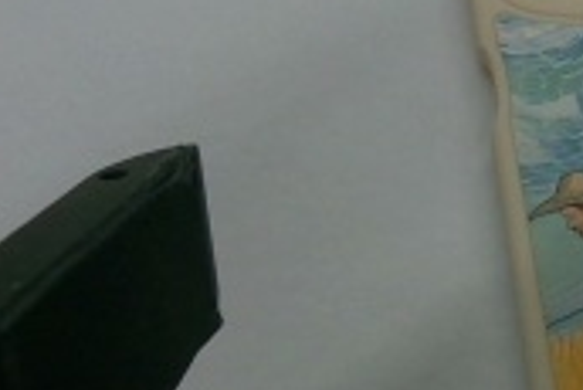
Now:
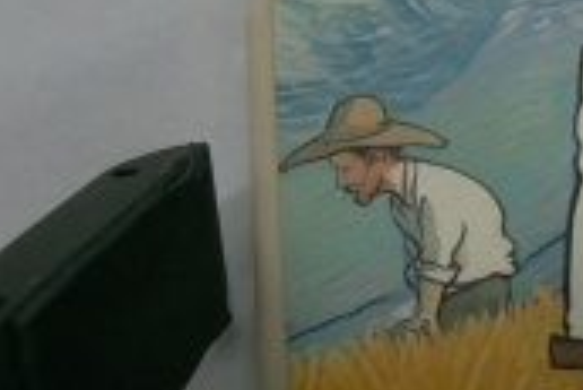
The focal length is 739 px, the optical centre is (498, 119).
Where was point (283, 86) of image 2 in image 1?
[524, 167]
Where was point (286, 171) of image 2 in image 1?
[533, 219]
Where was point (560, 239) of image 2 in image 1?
out of view
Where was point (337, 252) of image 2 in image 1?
[572, 269]
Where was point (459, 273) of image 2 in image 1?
out of view
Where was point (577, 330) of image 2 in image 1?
out of view
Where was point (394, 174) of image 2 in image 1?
out of view
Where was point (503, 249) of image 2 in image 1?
out of view
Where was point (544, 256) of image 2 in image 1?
out of view
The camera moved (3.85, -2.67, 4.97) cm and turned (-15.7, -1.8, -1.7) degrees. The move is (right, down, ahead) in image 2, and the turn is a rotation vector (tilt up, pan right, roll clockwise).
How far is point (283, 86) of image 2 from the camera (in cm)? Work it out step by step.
Match in image 1: (524, 167)
Lens distortion: small
Without the rotation = (524, 167) rotated by (15.7, 1.8, 1.7) degrees = (550, -37)
Parallax in x = 550 - 283 = 267 px
Pixels from centre = 550 - 498 = 52 px
Depth = (focal length × move right - pixels from centre × move ahead) / parallax = (739 × 3.85 - 52 × 4.97) / 267 = (2845.15 - 258.44) / 267 = 2586.71 / 267 = 9.7 cm
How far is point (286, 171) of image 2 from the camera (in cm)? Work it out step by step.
Match in image 1: (533, 219)
Lens distortion: small
Without the rotation = (533, 219) rotated by (15.7, 1.8, 1.7) degrees = (557, 17)
Parallax in x = 557 - 286 = 271 px
Pixels from centre = 557 - 498 = 59 px
Depth = (focal length × move right - pixels from centre × move ahead) / parallax = (739 × 3.85 - 59 × 4.97) / 271 = (2845.15 - 293.23) / 271 = 2551.92 / 271 = 9.4 cm
